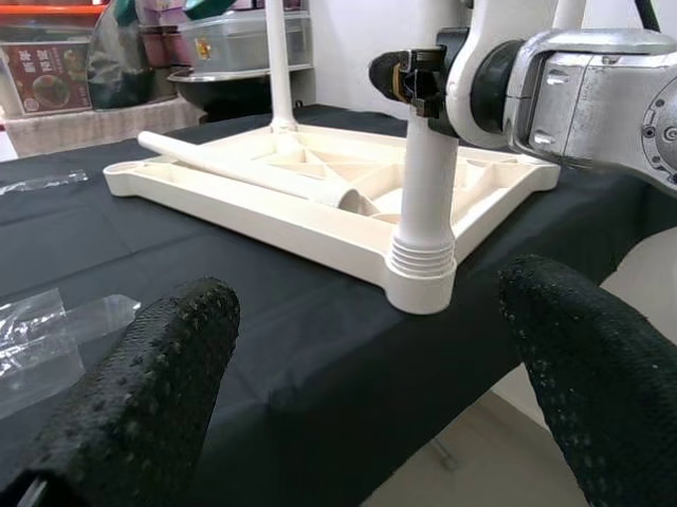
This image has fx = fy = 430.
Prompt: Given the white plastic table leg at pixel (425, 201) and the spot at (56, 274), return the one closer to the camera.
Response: The white plastic table leg at pixel (425, 201).

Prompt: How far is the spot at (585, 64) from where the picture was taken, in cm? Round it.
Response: Maybe 17 centimetres.

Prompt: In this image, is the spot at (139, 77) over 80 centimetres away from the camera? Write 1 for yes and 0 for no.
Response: 1

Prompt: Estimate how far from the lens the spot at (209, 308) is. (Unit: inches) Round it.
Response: Its depth is about 3 inches.

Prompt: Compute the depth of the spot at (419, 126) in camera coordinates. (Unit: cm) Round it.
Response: It's 26 centimetres away.

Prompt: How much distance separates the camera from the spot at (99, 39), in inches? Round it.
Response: It's about 46 inches away.

